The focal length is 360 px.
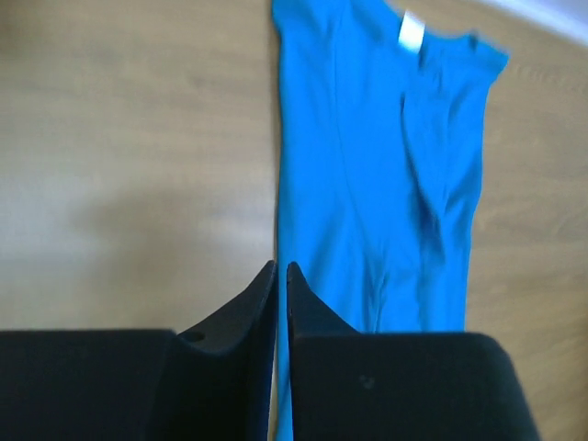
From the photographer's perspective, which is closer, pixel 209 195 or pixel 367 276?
pixel 209 195

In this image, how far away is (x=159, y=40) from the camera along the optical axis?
0.776 feet

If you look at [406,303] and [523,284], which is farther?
[523,284]

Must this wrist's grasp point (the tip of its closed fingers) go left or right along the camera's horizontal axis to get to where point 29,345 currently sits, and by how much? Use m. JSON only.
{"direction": "left", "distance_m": 0.018}

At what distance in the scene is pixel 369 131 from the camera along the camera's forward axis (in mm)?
307

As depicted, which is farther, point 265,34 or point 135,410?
point 265,34

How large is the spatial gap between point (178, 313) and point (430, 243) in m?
0.227

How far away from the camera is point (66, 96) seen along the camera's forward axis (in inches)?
8.45

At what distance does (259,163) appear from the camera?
0.878 ft

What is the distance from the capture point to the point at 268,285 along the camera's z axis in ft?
0.373

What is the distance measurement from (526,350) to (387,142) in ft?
0.978

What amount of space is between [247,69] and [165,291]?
0.169 meters

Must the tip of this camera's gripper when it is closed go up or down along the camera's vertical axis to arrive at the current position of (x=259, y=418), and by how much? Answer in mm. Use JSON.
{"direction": "down", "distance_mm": 19}

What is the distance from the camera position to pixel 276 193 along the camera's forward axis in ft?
0.899

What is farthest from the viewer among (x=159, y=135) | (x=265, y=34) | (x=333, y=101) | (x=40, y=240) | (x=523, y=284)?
(x=523, y=284)

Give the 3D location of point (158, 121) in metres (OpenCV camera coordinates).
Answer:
(-0.091, -0.068, 0.237)

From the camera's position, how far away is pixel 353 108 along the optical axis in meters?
0.299

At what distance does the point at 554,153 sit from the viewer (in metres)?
0.426

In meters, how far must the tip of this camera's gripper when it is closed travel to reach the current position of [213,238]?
0.117

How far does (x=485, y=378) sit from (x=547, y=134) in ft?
1.619

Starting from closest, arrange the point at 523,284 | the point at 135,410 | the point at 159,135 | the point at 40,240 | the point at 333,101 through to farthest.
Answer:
the point at 135,410, the point at 40,240, the point at 159,135, the point at 333,101, the point at 523,284

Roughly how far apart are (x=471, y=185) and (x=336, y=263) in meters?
0.171

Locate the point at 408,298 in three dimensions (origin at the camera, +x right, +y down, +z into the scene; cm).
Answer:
(10.0, 6.6, 32.2)

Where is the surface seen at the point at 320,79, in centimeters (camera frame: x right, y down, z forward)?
(1.9, -11.6, 28.6)

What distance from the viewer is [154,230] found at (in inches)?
9.34

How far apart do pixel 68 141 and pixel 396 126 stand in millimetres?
252

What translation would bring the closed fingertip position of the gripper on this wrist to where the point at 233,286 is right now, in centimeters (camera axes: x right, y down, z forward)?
(-3.9, 2.6, 11.1)
